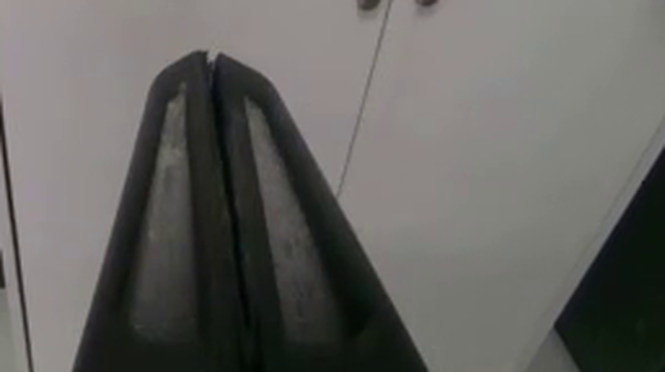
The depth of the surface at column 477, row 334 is 86.4cm.
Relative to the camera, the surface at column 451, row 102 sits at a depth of 60.6cm.
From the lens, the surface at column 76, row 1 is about 44.4cm away.
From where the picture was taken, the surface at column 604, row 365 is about 105.9cm away.
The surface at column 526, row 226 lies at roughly 74.4cm from the camera.
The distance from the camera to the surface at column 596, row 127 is 67.4cm.
